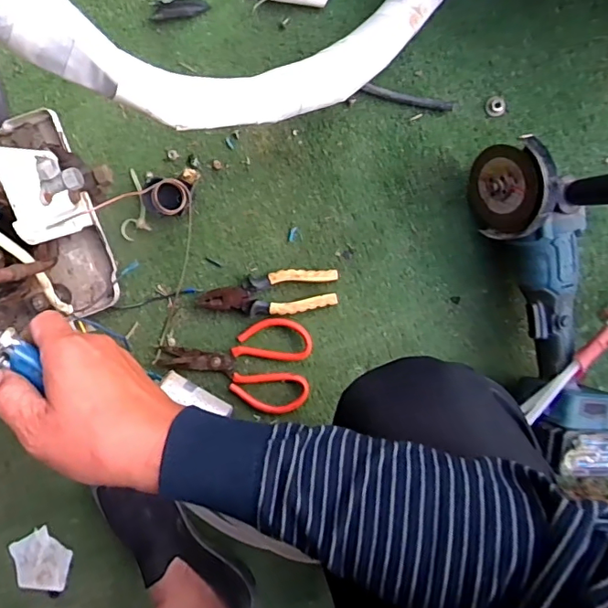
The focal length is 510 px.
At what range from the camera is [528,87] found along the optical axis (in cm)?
58.8

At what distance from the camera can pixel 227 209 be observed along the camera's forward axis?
2.044 ft

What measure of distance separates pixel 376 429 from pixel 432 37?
43.4cm

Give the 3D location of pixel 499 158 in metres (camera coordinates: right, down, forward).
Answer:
(0.204, -0.154, 0.543)

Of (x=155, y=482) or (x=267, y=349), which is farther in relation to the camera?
(x=267, y=349)

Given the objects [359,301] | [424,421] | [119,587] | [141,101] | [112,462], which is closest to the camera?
[112,462]

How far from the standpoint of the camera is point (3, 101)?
586 millimetres

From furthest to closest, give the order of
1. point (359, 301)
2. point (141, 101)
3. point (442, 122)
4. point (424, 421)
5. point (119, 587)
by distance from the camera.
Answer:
point (119, 587) → point (359, 301) → point (442, 122) → point (424, 421) → point (141, 101)

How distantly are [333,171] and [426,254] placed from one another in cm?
15.1

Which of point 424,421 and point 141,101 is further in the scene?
point 424,421

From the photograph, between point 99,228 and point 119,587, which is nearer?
point 99,228

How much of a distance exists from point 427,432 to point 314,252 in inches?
11.61

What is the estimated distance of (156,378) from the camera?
2.098 ft

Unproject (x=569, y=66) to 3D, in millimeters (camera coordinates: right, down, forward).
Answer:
(302, -274, 589)

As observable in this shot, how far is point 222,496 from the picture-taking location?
30.8 centimetres

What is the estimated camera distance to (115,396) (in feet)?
1.046

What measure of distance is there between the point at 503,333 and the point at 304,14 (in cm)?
45.6

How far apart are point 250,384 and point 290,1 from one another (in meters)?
0.458

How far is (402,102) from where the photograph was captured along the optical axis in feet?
1.878

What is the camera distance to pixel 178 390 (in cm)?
63.0

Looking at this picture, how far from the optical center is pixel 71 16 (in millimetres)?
292

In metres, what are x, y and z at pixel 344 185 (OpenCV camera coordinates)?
(0.047, -0.143, 0.601)

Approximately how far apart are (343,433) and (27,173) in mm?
366
